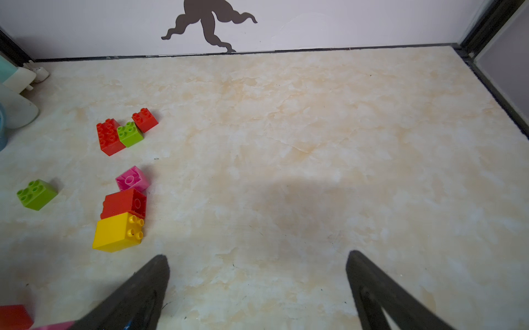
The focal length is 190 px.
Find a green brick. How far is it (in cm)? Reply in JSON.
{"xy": [129, 134], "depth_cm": 32.7}
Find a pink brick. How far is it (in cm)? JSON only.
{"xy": [133, 179], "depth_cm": 27.5}
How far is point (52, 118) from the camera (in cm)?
39.7
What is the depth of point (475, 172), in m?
0.258
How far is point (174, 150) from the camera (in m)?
0.324
